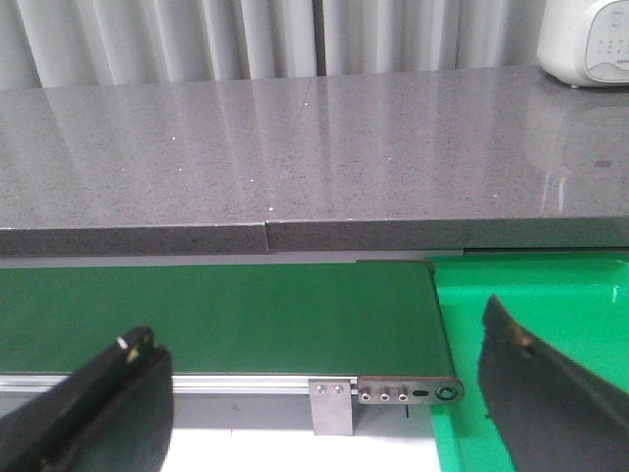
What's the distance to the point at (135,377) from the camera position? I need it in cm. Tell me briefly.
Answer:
The camera is separated from the point at (135,377) by 9.8 centimeters.
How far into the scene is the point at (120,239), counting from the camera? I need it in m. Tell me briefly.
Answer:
Seen from the camera, the point at (120,239) lies at a depth of 0.563 meters.
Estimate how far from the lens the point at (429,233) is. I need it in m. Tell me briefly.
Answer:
Seen from the camera, the point at (429,233) lies at a depth of 0.533 meters.
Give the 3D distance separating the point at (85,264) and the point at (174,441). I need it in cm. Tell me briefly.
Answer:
Straight-line distance, the point at (85,264) to the point at (174,441): 25.6 centimeters.
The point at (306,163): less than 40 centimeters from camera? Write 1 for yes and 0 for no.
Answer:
0
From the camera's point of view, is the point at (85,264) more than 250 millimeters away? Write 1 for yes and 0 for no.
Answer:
1
